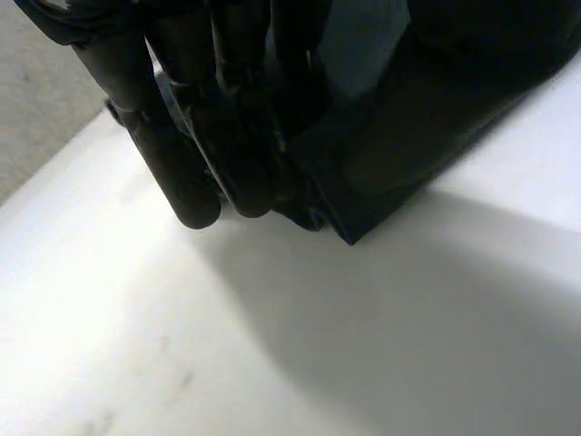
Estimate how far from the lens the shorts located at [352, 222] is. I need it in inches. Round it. About 5 in.
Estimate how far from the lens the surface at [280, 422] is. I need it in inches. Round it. About 4 in.
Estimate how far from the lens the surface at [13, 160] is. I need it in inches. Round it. About 22 in.
